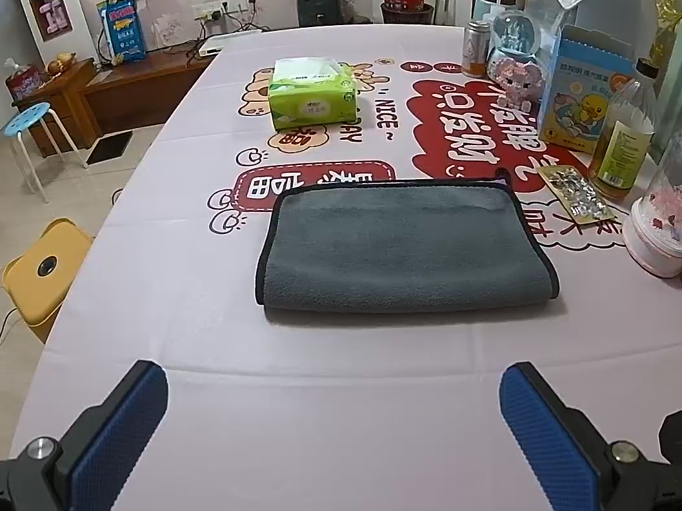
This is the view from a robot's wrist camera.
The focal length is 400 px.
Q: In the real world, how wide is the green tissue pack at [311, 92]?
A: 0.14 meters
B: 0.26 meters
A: A: 0.14 meters
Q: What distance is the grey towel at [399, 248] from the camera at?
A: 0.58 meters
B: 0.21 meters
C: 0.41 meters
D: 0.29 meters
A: C: 0.41 meters
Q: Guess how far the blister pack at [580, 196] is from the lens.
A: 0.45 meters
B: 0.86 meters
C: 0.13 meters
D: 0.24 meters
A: A: 0.45 meters
